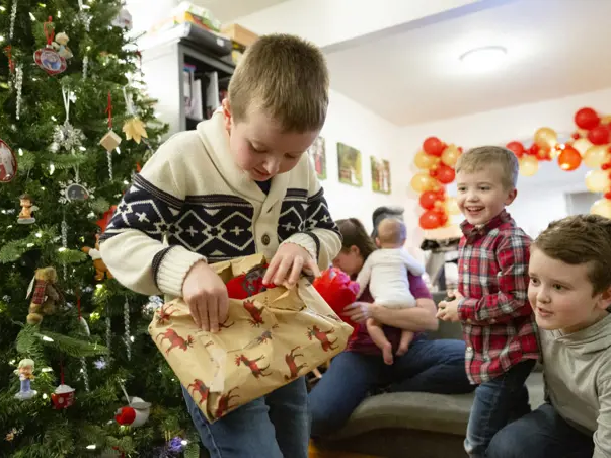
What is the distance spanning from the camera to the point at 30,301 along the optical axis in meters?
1.83

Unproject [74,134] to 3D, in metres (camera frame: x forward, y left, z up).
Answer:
(1.99, 0.87, 0.35)

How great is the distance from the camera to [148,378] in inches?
82.6

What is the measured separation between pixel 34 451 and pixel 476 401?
139cm

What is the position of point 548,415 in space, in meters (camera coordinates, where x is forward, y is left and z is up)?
(1.58, -0.73, -0.56)

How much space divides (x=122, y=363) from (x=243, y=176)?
56.7 inches

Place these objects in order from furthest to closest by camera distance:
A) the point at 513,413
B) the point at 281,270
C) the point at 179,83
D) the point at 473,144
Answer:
the point at 473,144 > the point at 179,83 > the point at 513,413 > the point at 281,270

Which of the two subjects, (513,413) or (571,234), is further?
(513,413)

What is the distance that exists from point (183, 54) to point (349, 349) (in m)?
1.91

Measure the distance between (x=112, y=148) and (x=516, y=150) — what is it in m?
4.90

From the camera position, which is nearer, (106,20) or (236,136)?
(236,136)

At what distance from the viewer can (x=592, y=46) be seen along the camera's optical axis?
487 cm

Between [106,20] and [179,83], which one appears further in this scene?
[179,83]

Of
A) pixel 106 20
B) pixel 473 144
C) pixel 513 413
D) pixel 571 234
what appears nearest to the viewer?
pixel 571 234

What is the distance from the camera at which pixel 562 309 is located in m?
1.36

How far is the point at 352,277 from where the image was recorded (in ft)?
8.62

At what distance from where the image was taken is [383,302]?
2.29 metres

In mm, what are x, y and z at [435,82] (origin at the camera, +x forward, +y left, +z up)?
(5641, -1379, 1557)

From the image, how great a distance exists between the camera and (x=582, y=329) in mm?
1419

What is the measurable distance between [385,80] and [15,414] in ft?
15.6

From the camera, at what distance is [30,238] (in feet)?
5.81

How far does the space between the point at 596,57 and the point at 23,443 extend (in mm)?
5554

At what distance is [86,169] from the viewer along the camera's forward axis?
78.6 inches
